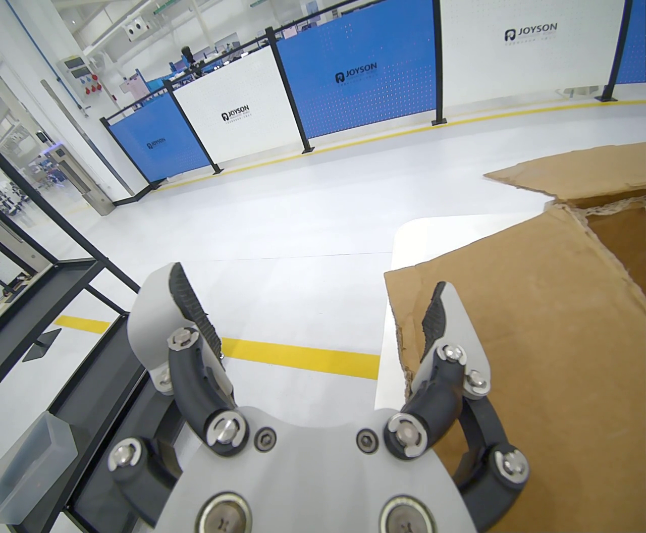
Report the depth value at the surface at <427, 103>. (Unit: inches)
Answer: 88.5
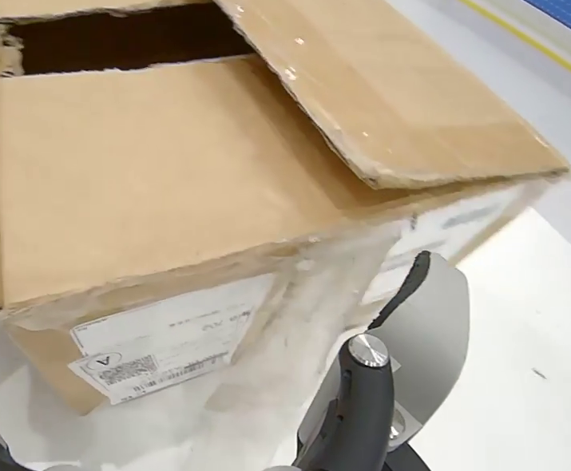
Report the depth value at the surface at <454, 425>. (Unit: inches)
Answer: 11.2
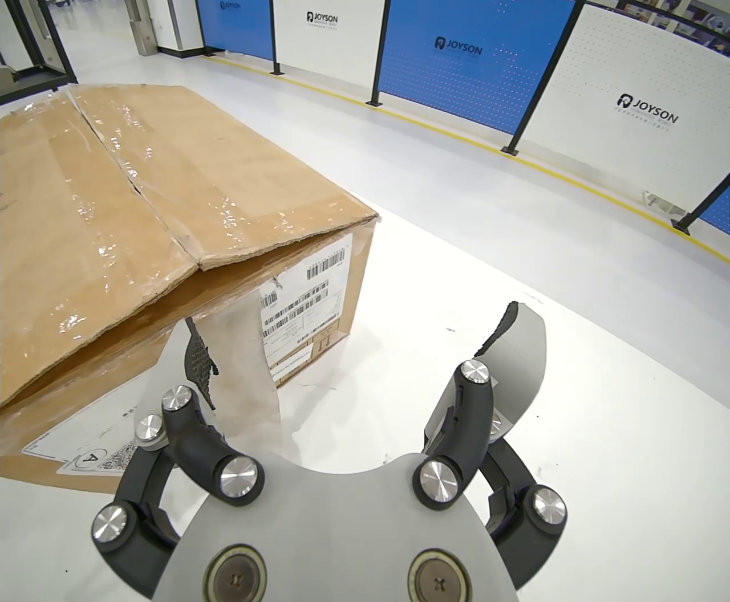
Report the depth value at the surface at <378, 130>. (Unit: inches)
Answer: 90.1
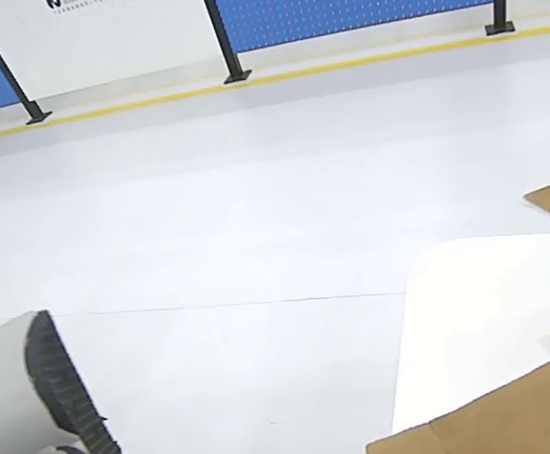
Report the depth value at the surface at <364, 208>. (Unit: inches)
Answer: 67.3
